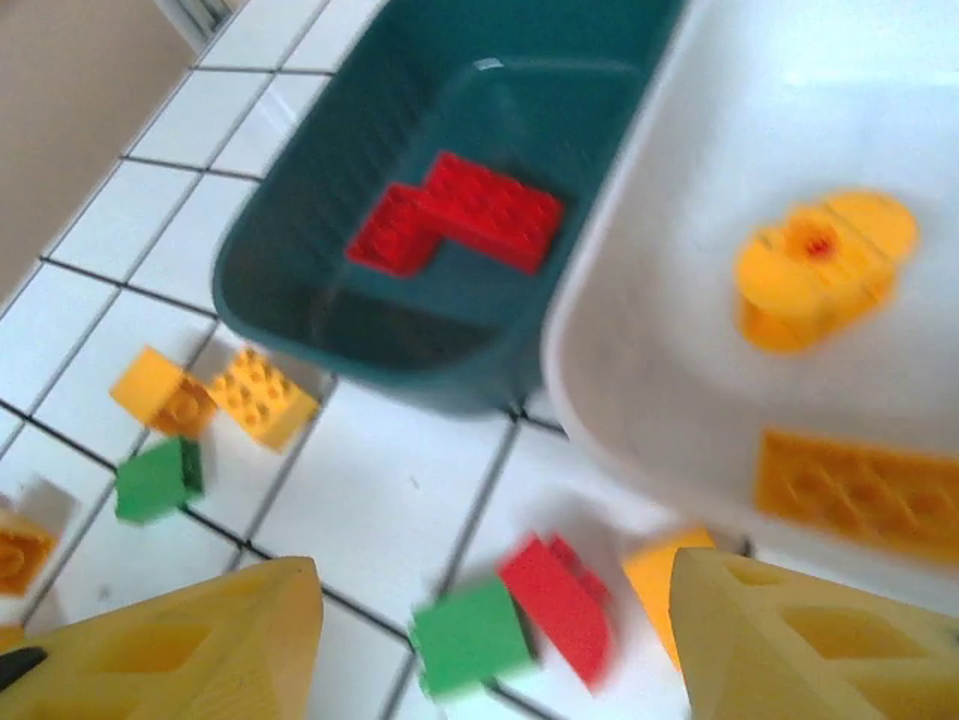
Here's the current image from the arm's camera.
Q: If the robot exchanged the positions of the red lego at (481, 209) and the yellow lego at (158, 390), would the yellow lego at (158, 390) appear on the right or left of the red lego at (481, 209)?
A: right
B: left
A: A: right
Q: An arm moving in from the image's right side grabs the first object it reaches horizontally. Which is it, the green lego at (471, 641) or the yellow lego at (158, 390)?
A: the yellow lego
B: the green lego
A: B: the green lego
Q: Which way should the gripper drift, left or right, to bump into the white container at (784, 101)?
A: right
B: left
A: A: right
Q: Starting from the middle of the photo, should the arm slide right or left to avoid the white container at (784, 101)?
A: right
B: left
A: B: left
